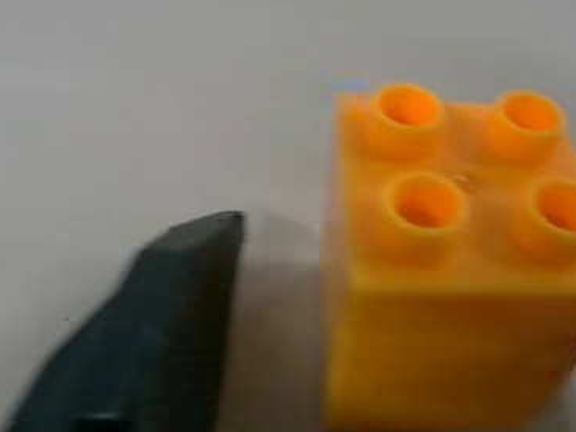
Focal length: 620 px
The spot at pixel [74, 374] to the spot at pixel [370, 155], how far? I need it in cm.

4 centimetres

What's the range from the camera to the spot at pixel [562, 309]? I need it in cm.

7 centimetres

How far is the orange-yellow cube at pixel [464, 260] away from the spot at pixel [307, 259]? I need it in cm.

4 centimetres

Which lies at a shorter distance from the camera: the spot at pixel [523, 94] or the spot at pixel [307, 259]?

the spot at pixel [523, 94]

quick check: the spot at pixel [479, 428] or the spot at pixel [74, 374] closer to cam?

the spot at pixel [74, 374]

